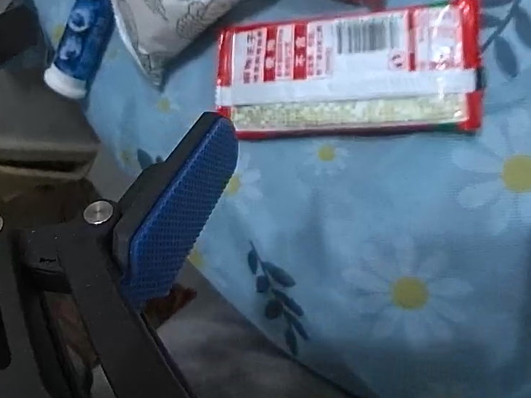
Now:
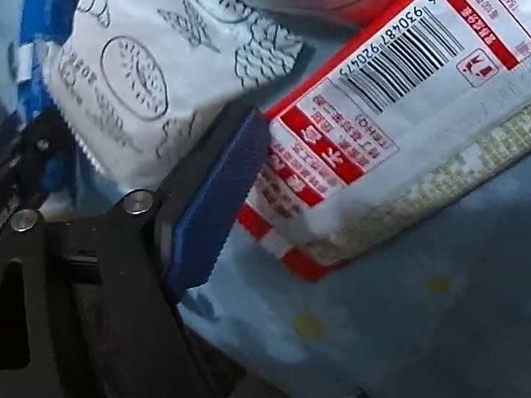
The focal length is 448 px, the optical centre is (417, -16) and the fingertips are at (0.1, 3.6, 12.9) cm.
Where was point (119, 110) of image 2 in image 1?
out of view
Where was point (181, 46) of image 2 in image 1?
out of view
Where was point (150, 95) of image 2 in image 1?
out of view
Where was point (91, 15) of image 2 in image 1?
out of view
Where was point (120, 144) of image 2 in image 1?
[154, 12]
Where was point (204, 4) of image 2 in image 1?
out of view
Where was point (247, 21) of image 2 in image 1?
out of view
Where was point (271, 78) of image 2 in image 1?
out of view
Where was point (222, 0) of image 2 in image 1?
out of view
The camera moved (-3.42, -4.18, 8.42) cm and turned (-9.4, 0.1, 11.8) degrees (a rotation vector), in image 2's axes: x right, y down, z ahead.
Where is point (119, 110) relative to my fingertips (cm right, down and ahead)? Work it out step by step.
Same point in image 1: out of view, so can't triangulate
Estimated depth ≈ 11.0 cm
Right of the camera ≈ -9.1 cm
Down from the camera ≈ 3.8 cm
From the fingertips = (right, down, depth) - fingertips = (-9.1, 3.8, 11.0) - (0.1, 3.6, 12.9) = (-9.2, 0.2, -1.9) cm
Between the fingers? no
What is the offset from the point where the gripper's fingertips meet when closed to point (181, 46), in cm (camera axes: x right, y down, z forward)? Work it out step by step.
Same point in image 1: out of view, so can't triangulate
Estimated depth ≈ 11.3 cm
Right of the camera ≈ -6.7 cm
Down from the camera ≈ 1.8 cm
From the fingertips = (right, down, depth) - fingertips = (-6.7, 1.8, 11.3) - (0.1, 3.6, 12.9) = (-6.8, -1.8, -1.6) cm
Between the fingers? no
